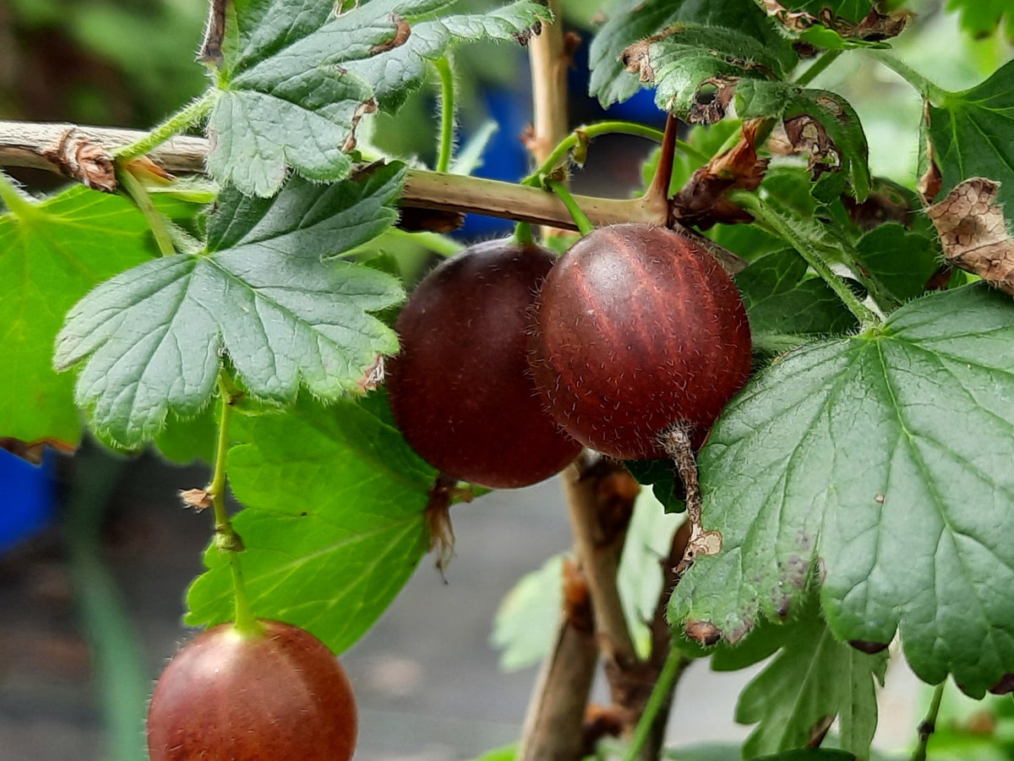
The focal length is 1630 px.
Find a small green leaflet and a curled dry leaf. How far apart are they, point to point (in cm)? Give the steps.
Small green leaflet: pixel (240, 309), depth: about 13.8 cm
Curled dry leaf: pixel (720, 182), depth: about 14.8 cm
Difference in the image plane: about 4.4 cm
Depth difference = 14.8 - 13.8 = 1.0 cm
Distance = sqrt(difference in the image plane^2 + depth difference^2) = sqrt(4.4^2 + 1.0^2) = 4.5 cm
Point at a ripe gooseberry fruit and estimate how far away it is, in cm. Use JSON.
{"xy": [477, 369], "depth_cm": 14.7}
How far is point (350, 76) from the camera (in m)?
0.137
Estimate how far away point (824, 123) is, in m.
0.139
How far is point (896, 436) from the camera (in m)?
0.128
